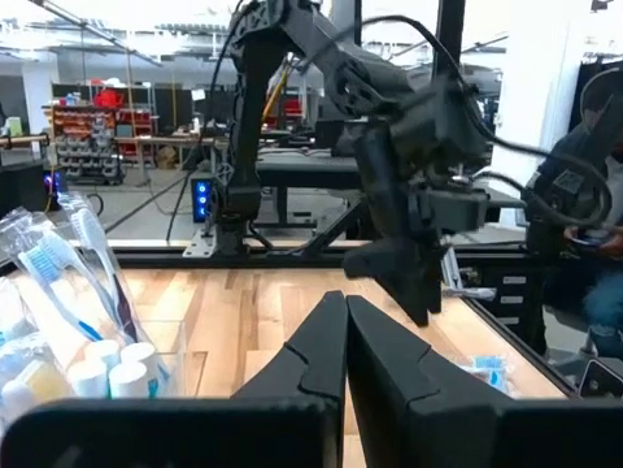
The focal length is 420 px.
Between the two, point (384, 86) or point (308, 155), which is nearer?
point (384, 86)

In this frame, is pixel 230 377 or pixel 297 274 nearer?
pixel 230 377

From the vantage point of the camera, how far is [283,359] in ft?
0.229

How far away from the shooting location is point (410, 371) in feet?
0.216

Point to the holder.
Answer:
(82, 351)

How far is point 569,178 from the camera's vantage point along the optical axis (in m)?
0.761

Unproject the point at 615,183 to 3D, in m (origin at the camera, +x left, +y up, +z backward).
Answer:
(-0.959, 0.157, -1.326)

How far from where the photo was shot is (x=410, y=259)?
1.252 feet

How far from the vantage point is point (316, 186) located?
1.113 metres

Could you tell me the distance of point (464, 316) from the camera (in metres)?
0.580

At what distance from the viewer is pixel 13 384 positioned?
14.1cm

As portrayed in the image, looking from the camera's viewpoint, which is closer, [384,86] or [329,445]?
[329,445]

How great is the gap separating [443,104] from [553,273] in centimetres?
60.6

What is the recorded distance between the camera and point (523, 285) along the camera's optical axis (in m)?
0.804

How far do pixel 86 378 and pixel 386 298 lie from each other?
0.454m

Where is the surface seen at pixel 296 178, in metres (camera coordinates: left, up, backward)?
(0.039, 0.144, -1.106)

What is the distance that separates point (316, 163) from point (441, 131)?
809mm

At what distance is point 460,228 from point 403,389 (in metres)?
0.358
